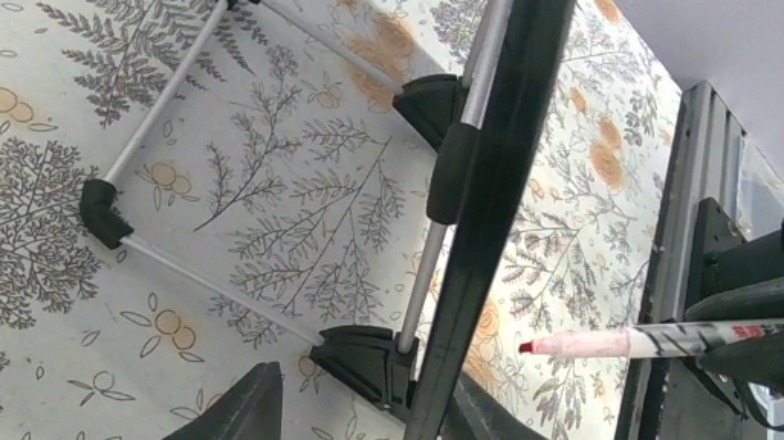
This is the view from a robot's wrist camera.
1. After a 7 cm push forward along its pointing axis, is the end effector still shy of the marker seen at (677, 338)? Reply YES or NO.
NO
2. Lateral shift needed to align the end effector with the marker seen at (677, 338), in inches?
right: 4
